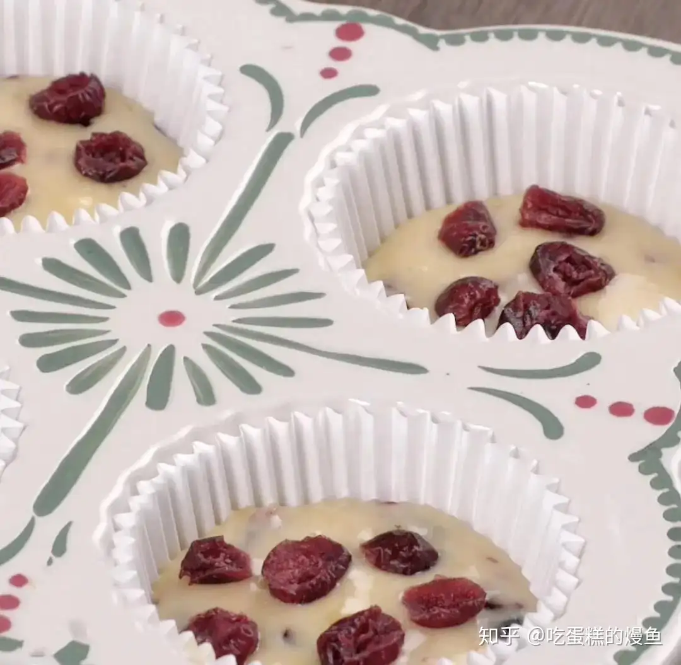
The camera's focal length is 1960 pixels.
What's the depth of the spot at pixel (333, 375) in this frame?
A. 0.304 m
B. 0.163 m
A. 0.304 m
How far away from the viewer does the pale yellow cake batter @ (355, 583) sit?
A. 1.697 m
B. 0.290 m
C. 0.522 m
D. 0.941 m
B. 0.290 m
What distance separates the dried cranberry @ (542, 314) from the camera?
A. 0.479 m
B. 0.321 m
B. 0.321 m
Tell which is farther away: the spot at pixel (116, 377) or the spot at pixel (161, 82).
A. the spot at pixel (116, 377)
B. the spot at pixel (161, 82)
B. the spot at pixel (161, 82)
From the camera's point of view, is the spot at pixel (526, 75) more than 0.2 m away?
A. Yes
B. No
A. Yes
